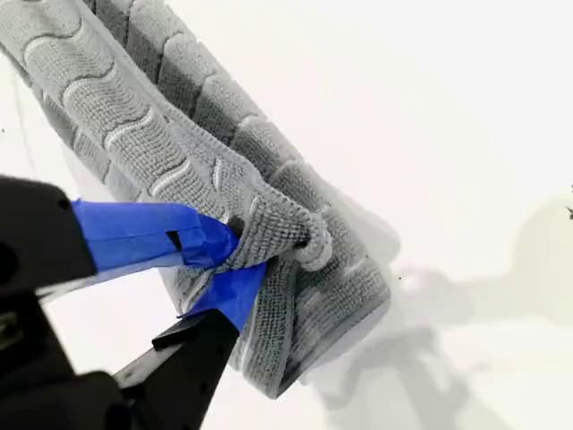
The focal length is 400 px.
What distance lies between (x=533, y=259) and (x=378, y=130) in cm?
7.2

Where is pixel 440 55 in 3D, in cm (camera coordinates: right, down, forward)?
(4.9, -5.2, 13.4)

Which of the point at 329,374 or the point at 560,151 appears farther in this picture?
the point at 329,374

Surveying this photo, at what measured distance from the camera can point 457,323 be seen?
0.164m

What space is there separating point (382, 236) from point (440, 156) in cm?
3.8

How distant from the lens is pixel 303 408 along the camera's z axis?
0.682ft

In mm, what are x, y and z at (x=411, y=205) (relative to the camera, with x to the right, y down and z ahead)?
(47, -3, 158)

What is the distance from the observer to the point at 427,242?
0.522 feet

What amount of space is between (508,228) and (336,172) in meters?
0.066

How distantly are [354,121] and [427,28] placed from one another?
0.127ft

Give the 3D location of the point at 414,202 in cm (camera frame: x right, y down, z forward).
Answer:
(4.8, -0.5, 15.7)

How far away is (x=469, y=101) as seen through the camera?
13.7 cm

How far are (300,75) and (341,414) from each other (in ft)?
0.519

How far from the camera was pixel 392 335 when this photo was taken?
0.579ft

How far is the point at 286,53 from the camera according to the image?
6.23 inches

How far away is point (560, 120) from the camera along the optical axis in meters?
0.127

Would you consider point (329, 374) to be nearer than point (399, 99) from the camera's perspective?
No

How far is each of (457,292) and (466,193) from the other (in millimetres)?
40

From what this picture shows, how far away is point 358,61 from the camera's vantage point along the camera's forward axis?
0.146m

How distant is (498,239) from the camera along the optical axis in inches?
5.83
